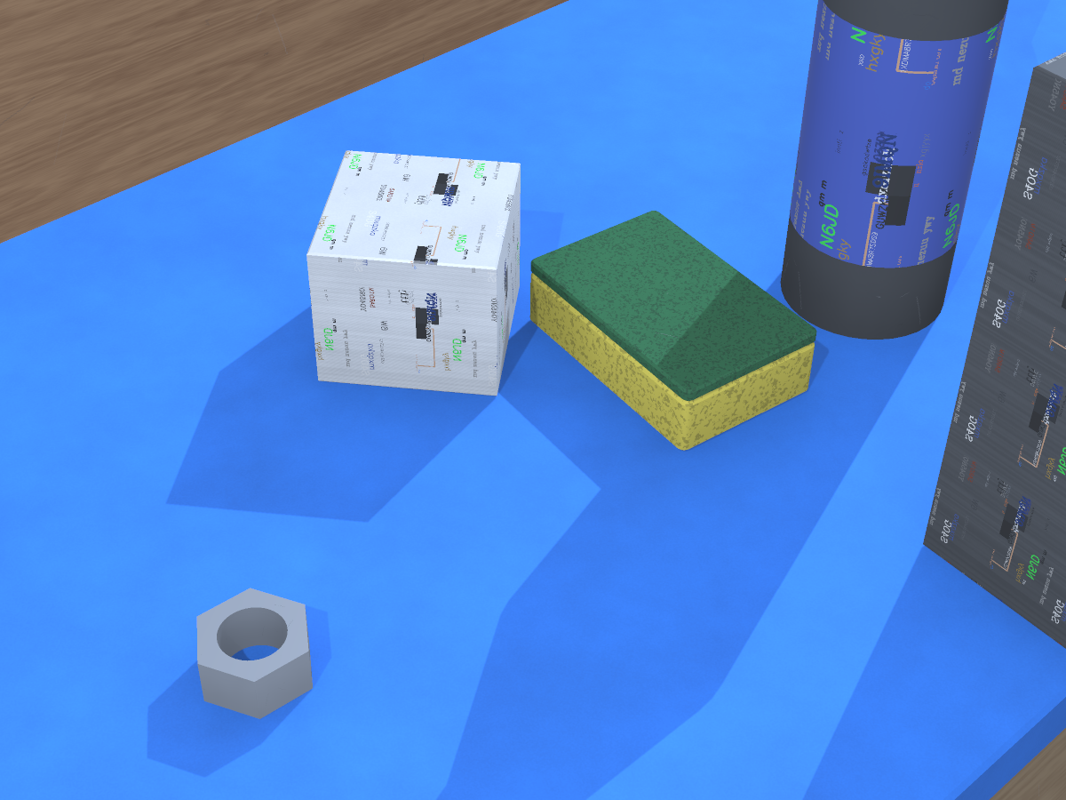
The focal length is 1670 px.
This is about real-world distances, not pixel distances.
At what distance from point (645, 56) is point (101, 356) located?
1.228ft

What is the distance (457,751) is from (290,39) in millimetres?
644

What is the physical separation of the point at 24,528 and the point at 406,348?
6.75 inches

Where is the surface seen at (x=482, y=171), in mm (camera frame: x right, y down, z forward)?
(-22, -100, 733)

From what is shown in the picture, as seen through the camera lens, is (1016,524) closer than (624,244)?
Yes

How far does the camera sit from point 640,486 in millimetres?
681

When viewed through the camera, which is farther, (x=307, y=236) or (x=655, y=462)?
(x=307, y=236)

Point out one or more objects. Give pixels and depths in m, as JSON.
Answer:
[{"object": "box", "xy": [416, 272], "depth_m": 0.684}, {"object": "sponge", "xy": [671, 328], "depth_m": 0.706}]

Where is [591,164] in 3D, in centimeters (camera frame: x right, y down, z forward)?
(3.0, -12.2, 86.5)

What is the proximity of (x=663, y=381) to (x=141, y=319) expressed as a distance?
0.804 ft

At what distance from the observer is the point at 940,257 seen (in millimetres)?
738

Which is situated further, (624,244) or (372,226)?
(624,244)

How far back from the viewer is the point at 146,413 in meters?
0.712

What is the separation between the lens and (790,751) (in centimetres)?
58.1

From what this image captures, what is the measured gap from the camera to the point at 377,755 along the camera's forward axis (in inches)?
22.74

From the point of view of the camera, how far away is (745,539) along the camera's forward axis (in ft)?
2.163

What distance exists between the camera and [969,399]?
60.3cm

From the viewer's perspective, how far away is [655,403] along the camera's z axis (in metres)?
0.698
